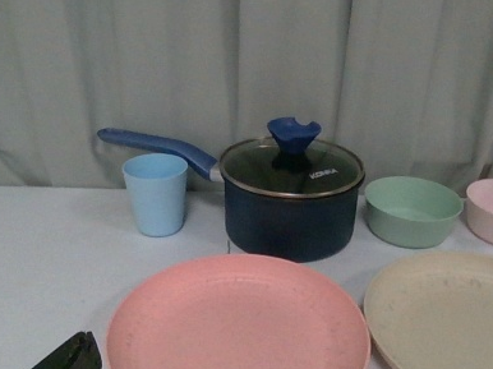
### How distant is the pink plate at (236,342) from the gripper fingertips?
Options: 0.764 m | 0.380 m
0.380 m

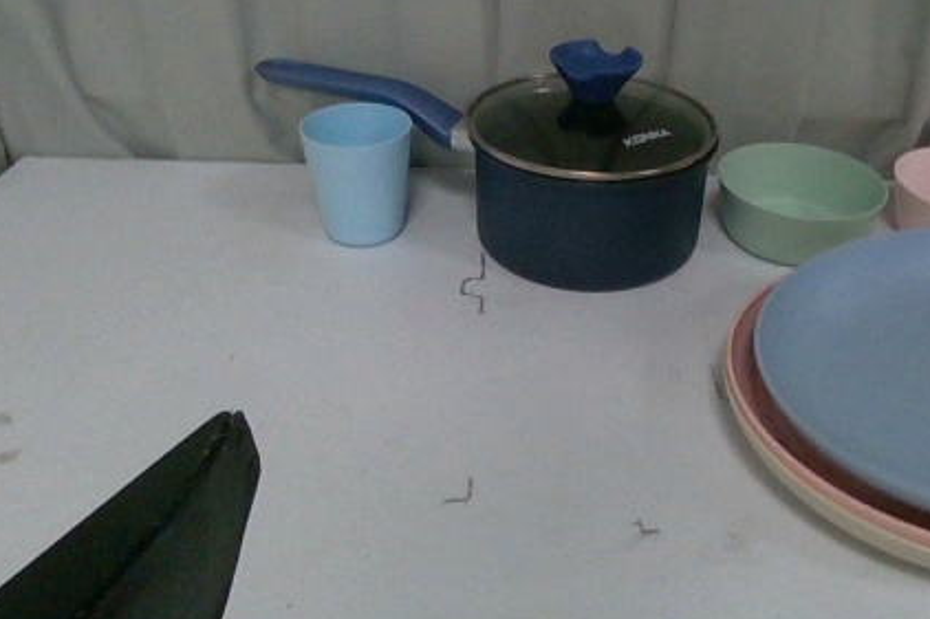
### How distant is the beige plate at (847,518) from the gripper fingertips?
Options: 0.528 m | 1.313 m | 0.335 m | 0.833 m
0.335 m

